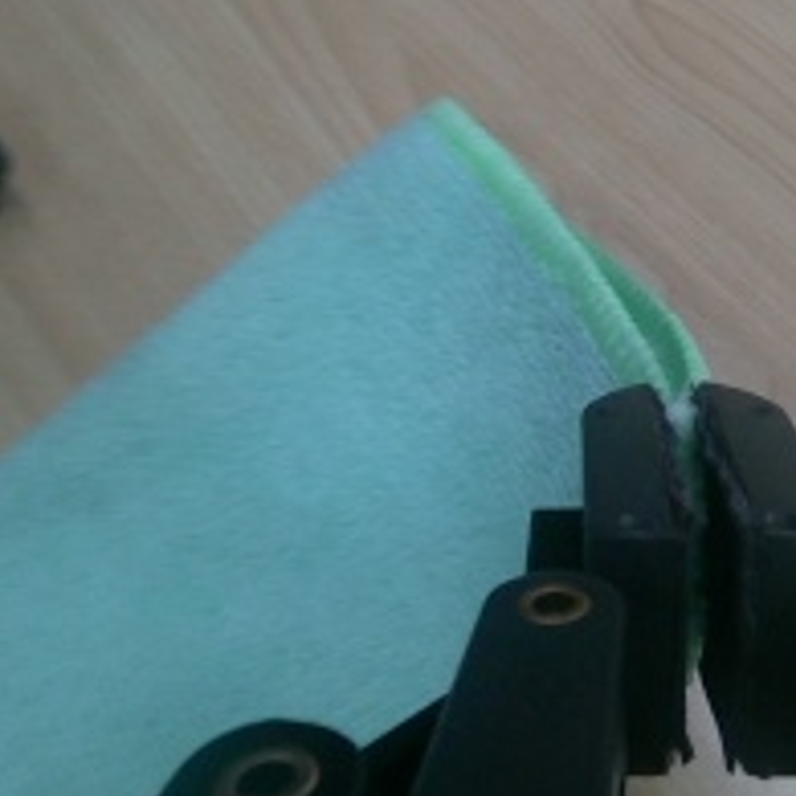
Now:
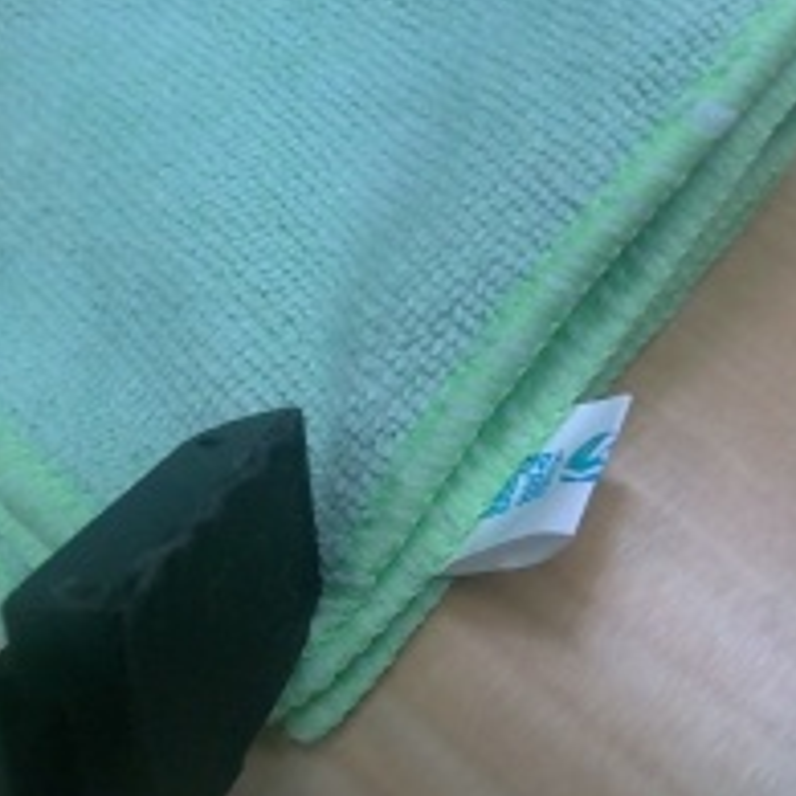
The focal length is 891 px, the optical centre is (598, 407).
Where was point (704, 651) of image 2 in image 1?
out of view
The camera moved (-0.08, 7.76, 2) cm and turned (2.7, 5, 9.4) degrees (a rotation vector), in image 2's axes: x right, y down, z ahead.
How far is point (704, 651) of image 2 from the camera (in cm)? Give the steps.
Same point in image 1: out of view, so can't triangulate
Estimated depth ≈ 9.9 cm
